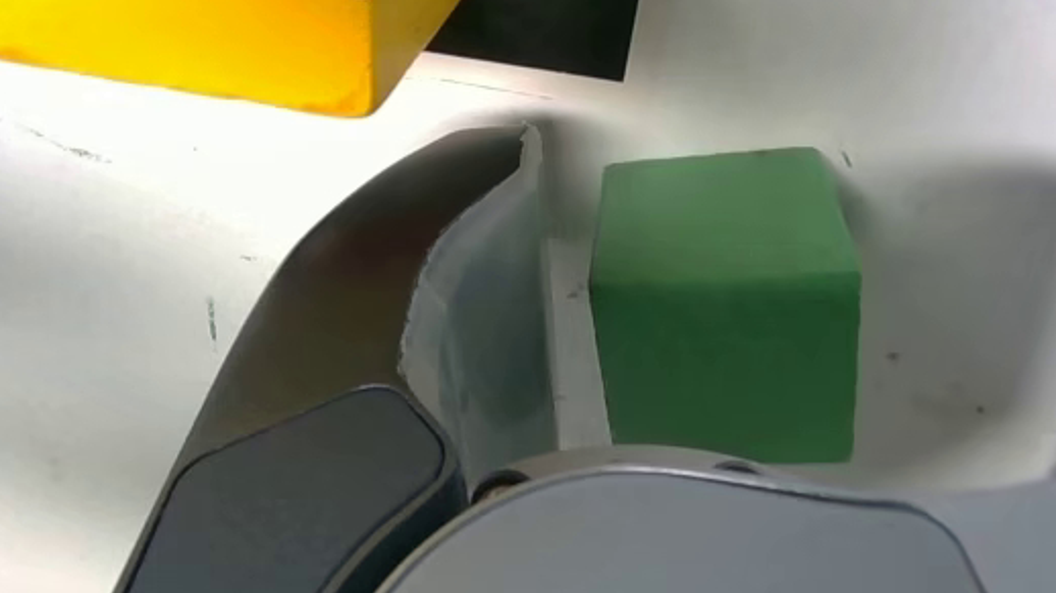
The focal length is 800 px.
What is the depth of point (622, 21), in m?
0.14
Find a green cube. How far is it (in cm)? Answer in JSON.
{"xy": [724, 272], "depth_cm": 11.6}
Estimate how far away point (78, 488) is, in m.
0.23
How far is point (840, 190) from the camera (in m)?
0.15
